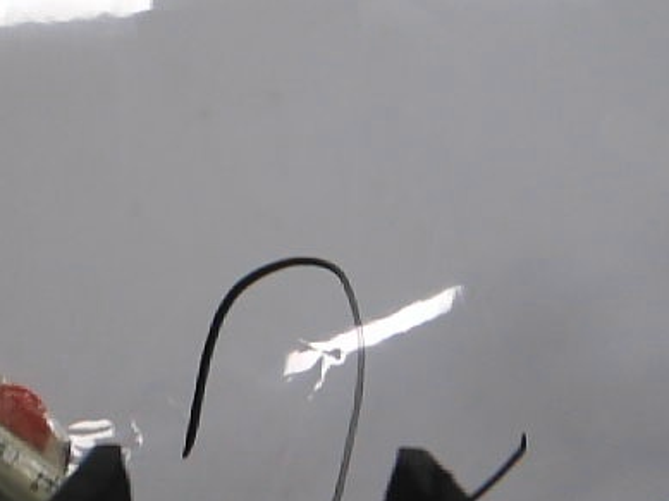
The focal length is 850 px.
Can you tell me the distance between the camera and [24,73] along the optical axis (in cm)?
29.9

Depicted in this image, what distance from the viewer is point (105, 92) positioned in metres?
0.317

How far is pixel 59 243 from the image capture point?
294 millimetres

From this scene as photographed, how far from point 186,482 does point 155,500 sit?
0.013m

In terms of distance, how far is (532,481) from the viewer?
405 mm

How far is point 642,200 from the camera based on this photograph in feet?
1.662

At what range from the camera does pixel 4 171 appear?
0.288 meters

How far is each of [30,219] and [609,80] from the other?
1.178 feet

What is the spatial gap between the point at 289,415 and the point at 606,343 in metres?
0.203

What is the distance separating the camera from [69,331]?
0.290m

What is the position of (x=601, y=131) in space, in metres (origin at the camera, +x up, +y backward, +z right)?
(0.067, -0.498, 0.150)

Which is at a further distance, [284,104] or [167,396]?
[284,104]

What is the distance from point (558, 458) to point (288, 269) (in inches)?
6.73

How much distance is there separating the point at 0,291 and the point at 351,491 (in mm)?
161

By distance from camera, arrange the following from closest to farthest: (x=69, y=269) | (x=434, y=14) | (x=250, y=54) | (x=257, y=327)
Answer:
1. (x=69, y=269)
2. (x=257, y=327)
3. (x=250, y=54)
4. (x=434, y=14)

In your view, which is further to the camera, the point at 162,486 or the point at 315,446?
the point at 315,446

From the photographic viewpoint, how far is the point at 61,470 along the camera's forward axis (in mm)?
263

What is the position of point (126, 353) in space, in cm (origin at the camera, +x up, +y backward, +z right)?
(-3.7, -30.1, -7.5)

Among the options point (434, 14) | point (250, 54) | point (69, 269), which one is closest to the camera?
point (69, 269)

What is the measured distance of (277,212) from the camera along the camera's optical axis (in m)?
0.354

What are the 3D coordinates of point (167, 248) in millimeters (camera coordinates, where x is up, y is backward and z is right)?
(1, -320, -64)

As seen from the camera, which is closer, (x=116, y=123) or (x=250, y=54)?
(x=116, y=123)

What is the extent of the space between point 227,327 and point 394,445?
0.092 metres
